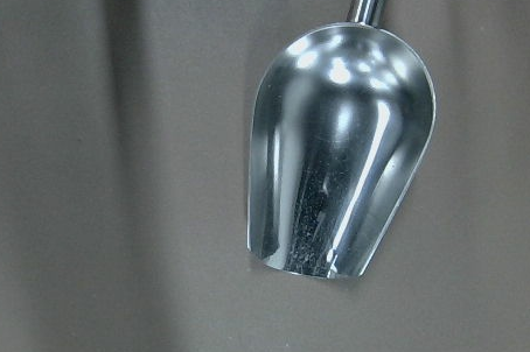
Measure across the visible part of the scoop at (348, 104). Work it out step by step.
True size ≈ 9.6 cm
Edge pixels: (259, 90), (434, 119)
Size in the image = √((434 - 259)² + (119 - 90)²) = 177 px
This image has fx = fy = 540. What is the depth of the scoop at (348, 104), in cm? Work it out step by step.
Depth = focal length × true size / size in the image = 540 × 9.6 / 177 = 29.3 cm
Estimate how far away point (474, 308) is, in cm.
33.5
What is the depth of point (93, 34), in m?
0.32
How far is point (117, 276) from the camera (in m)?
0.34
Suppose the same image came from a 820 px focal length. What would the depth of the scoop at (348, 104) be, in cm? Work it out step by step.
Depth = focal length × true size / size in the image = 820 × 9.6 / 177 = 44.5 cm
